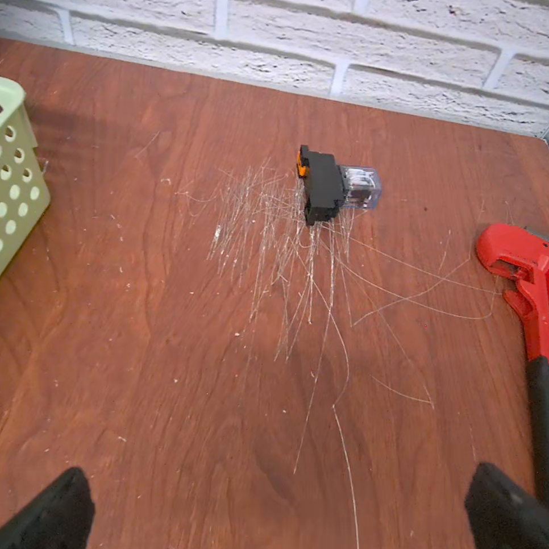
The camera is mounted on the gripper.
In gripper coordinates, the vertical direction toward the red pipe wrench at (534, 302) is down.
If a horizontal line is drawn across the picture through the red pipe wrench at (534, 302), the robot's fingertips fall below it.
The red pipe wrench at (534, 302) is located 0.27 metres from the end effector's fingertips.
